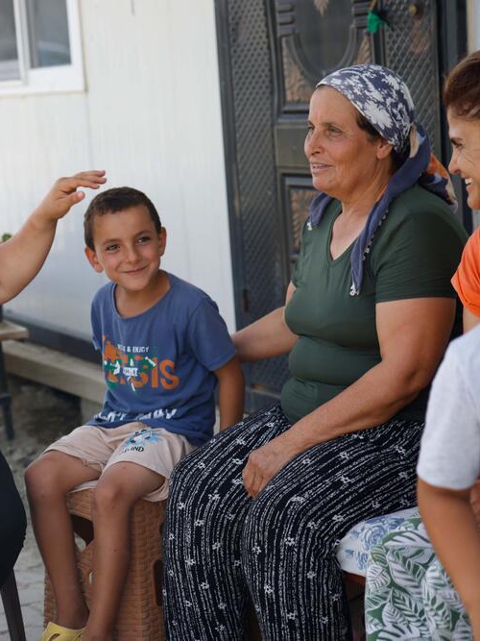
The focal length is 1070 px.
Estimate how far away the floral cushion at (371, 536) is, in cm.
235.4
